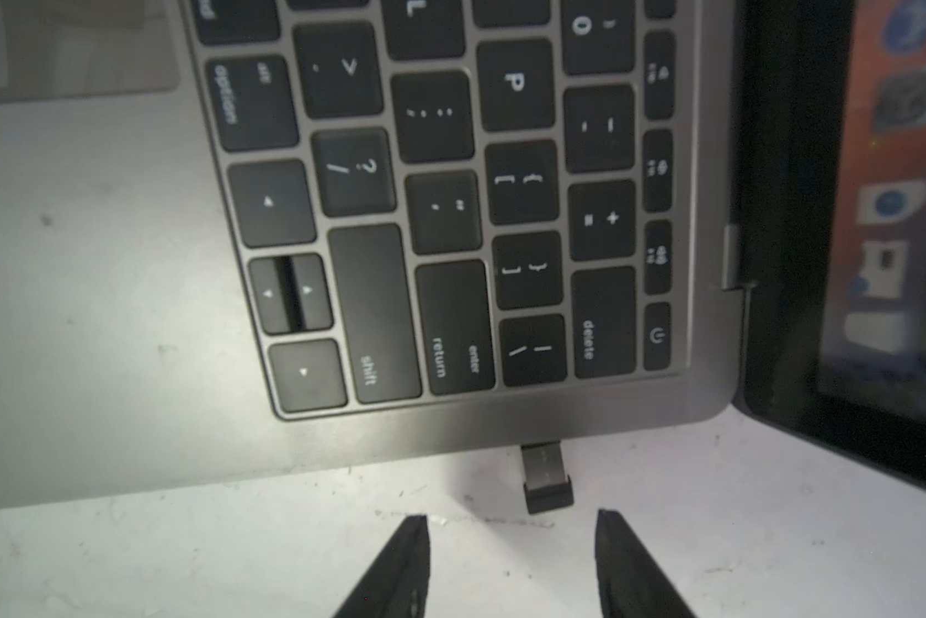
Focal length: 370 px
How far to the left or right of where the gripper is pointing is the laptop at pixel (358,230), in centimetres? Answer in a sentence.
Relative to the jaws, the side-to-side position of the laptop at pixel (358,230) is 3.6 cm left.
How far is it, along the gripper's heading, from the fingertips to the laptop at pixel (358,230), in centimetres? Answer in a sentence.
Measured along the approach axis, the fingertips are short of the laptop at pixel (358,230) by 2.4 cm.
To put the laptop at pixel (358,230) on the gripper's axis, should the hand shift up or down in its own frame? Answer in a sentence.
In the end effector's frame, the vertical direction toward the laptop at pixel (358,230) is up.
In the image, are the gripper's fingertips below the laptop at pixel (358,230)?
Yes.
